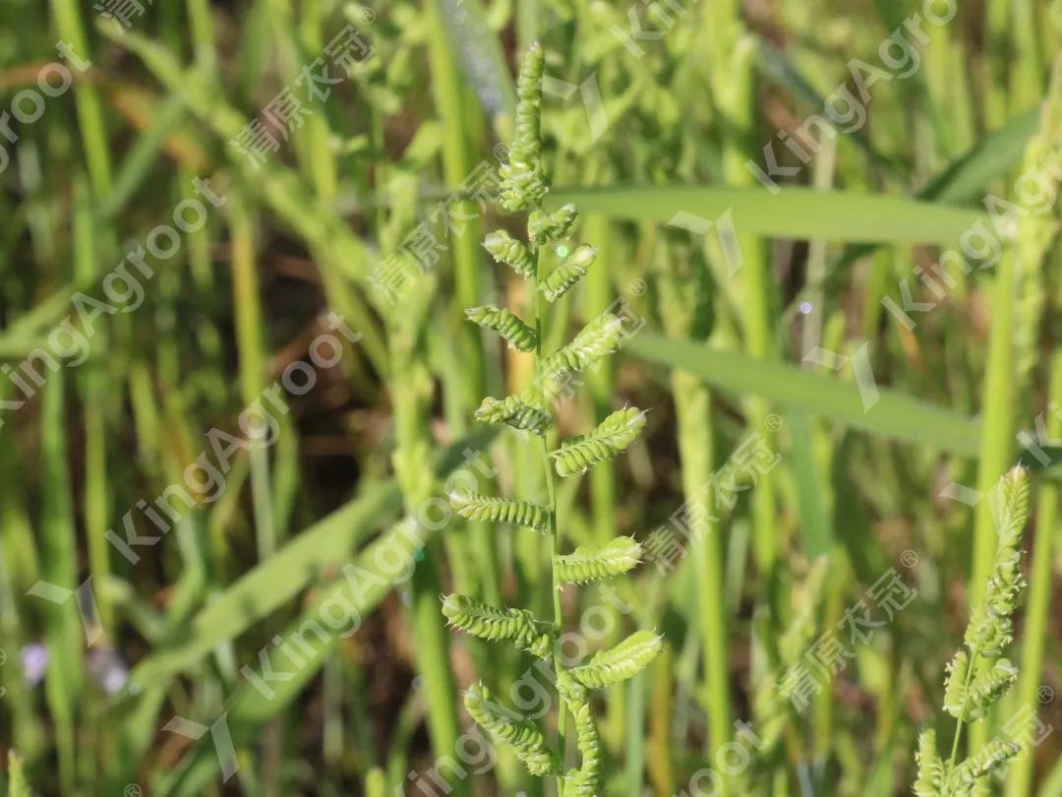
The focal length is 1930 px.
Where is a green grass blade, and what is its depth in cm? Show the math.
Location: (780, 212)
Opposite edges: (550, 196), (971, 224)
Apparent span = sqrt((971 - 550)^2 + (224 - 196)^2) = 422 px
Actual span: about 5.5 cm
Distance from the camera = focal length * actual span / apparent span = 1930 * 5.5 / 422 = 25.2 cm
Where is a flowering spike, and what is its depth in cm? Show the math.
Location: (526, 140)
Opposite edges: (519, 210), (536, 41)
Apparent span = sqrt((536 - 519)^2 + (210 - 41)^2) = 170 px
Actual span: about 1.5 cm
Distance from the camera = focal length * actual span / apparent span = 1930 * 1.5 / 170 = 17.0 cm
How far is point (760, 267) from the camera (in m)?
0.27
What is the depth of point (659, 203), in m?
0.25
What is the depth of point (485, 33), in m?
0.27
